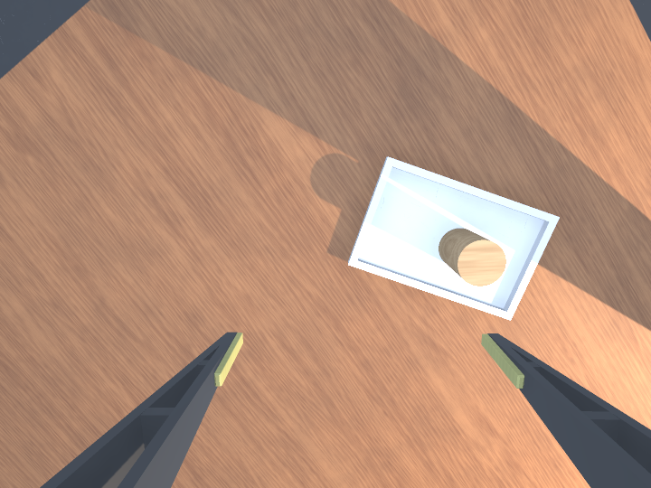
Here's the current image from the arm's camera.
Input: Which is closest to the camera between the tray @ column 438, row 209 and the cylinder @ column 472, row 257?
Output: The cylinder
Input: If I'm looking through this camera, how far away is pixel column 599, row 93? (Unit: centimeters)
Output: 38.8 cm
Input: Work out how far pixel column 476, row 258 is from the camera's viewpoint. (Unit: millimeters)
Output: 353 mm
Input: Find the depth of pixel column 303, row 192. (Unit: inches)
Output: 16.5 in
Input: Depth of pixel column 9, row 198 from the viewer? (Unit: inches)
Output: 17.0 in
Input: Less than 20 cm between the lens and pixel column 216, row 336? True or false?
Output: False
